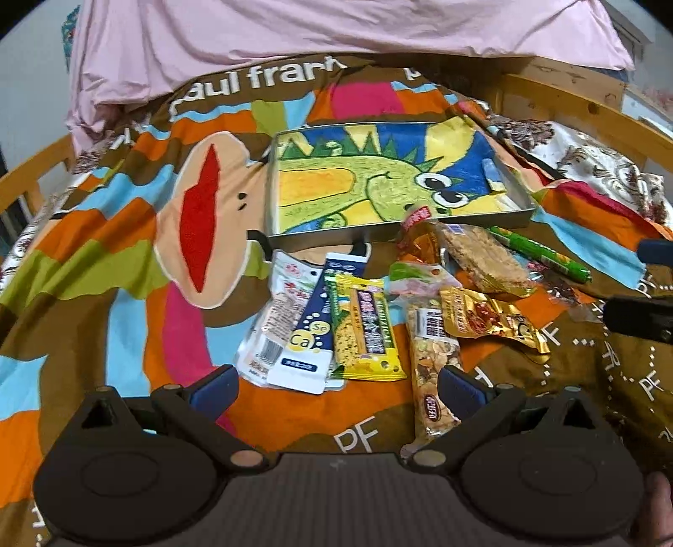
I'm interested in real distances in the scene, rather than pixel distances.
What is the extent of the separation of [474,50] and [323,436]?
811mm

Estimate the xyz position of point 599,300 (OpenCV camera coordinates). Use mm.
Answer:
(288, 9, 255)

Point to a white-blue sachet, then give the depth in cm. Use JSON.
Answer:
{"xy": [306, 336], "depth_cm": 25.2}

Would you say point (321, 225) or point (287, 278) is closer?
point (287, 278)

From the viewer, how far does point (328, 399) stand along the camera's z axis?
21.9 cm

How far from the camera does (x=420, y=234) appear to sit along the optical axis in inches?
12.17

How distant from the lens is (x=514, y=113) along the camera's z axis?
24.31 inches

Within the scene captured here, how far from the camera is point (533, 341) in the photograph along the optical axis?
0.225 meters

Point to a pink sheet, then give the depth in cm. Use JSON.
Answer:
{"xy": [336, 30], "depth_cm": 51.6}

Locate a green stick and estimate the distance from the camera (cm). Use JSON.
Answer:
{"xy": [542, 252], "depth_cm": 29.4}

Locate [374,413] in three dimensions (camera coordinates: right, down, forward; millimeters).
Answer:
(25, 85, 208)

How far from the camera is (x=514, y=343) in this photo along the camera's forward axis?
9.08 inches

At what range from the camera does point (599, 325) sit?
8.68 inches

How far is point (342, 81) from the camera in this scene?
521mm

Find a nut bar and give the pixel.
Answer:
(433, 370)

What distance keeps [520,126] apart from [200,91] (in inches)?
26.06

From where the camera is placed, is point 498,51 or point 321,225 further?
point 498,51

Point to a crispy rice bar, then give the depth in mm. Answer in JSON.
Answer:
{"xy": [483, 256], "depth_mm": 284}

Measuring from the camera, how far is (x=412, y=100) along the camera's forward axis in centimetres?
53.3

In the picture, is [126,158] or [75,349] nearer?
[75,349]

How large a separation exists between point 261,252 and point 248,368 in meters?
0.162

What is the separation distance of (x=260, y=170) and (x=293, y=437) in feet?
1.288

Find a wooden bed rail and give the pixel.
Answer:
[580,105]
